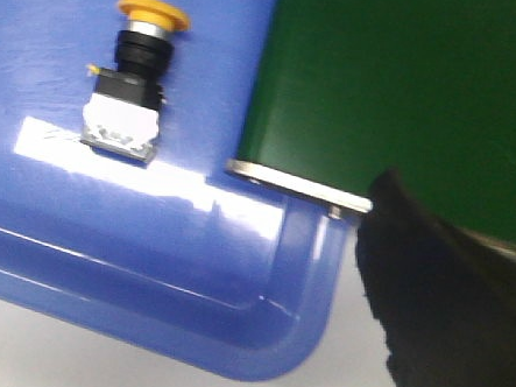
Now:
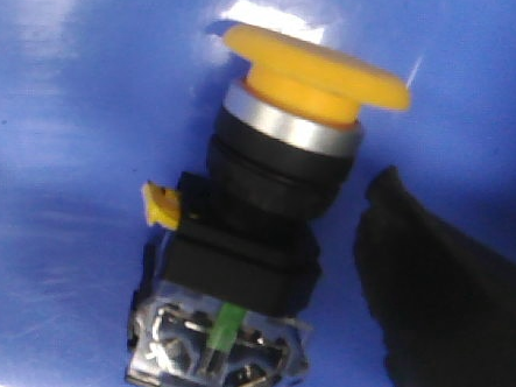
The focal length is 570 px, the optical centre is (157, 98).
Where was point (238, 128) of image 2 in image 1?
[125, 33]
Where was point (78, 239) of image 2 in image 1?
[59, 113]
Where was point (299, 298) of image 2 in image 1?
[153, 101]
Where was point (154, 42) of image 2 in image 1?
[96, 22]
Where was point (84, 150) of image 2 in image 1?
[63, 70]
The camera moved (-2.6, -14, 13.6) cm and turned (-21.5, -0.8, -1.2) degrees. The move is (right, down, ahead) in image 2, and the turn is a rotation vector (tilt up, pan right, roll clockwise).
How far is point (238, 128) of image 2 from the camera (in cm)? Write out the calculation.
Same point in image 1: (125, 33)
Lens distortion: small
Without the rotation = (125, 33) rotated by (21.5, 0.8, 1.2) degrees = (134, -206)
Parallax in y = -206 - 128 = -334 px
Pixels from centre = -206 - 98 = -304 px
Depth = (focal length * move down - pixels from centre * move ahead) / parallax = (570 * (-14) - (-304) * 13.6) / (-334) = (-7980 - (-4134.4)) / (-334) = -3845.6 / (-334) = 11.5 cm
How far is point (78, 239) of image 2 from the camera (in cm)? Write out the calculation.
Same point in image 1: (59, 113)
Lens distortion: small
Without the rotation = (59, 113) rotated by (21.5, 0.8, 1.2) degrees = (63, -111)
Parallax in y = -111 - 239 = -350 px
Pixels from centre = -111 - 98 = -209 px
Depth = (focal length * move down - pixels from centre * move ahead) / parallax = (570 * (-14) - (-209) * 13.6) / (-350) = (-7980 - (-2842.4)) / (-350) = -5137.6 / (-350) = 14.7 cm
